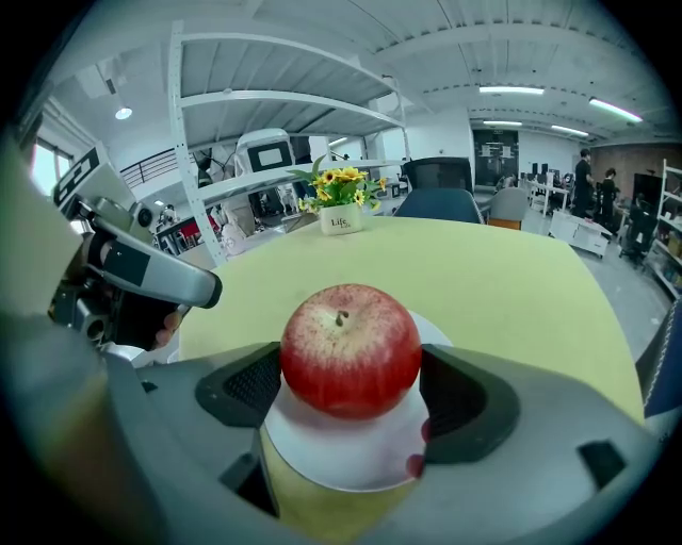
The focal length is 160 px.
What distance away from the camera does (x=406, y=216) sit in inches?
28.38

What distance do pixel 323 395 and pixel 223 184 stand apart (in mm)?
821

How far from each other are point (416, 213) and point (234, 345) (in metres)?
0.789

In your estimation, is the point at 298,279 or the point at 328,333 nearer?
the point at 328,333

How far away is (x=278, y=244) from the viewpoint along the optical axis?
0.471 meters

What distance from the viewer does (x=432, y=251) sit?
0.274 meters

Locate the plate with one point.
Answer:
(341, 464)

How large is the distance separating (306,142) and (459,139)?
15.437 feet

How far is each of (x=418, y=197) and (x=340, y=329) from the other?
32.13 inches

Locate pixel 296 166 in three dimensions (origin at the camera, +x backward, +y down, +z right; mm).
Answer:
(-765, -548, -257)

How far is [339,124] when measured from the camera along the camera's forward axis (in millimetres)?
1183

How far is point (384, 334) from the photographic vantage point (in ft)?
0.205

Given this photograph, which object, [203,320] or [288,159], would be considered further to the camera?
[288,159]

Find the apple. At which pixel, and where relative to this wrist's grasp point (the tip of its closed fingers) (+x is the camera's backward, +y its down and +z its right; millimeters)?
(350,345), offset (47, -23, 9)

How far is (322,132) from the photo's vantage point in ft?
4.416

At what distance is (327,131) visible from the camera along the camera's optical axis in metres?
1.343

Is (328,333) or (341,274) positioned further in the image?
(341,274)

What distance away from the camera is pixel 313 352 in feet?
0.196

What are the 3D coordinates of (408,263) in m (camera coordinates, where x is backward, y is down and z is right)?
(-0.253, -0.008, 0.105)
